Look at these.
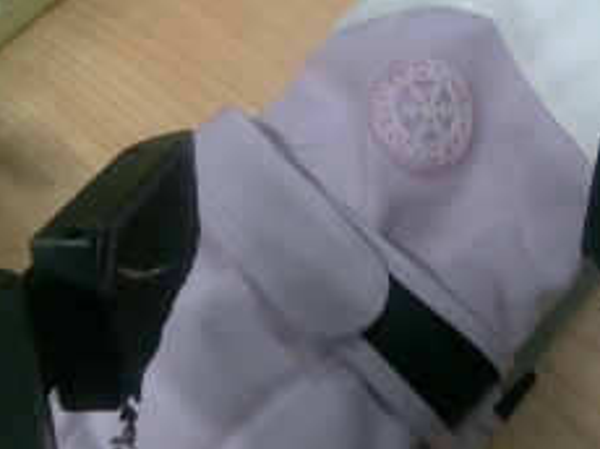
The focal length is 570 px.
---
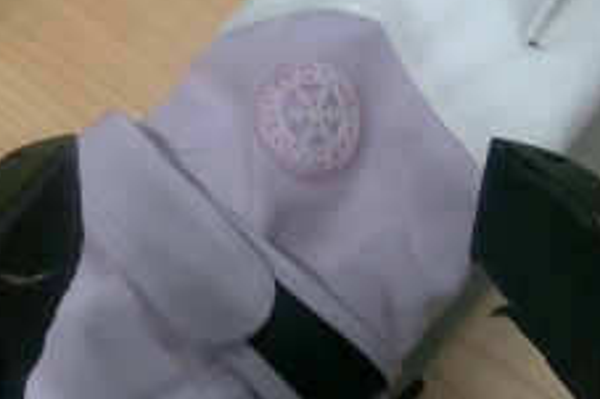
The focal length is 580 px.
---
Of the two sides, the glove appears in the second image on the right.
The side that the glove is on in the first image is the right.
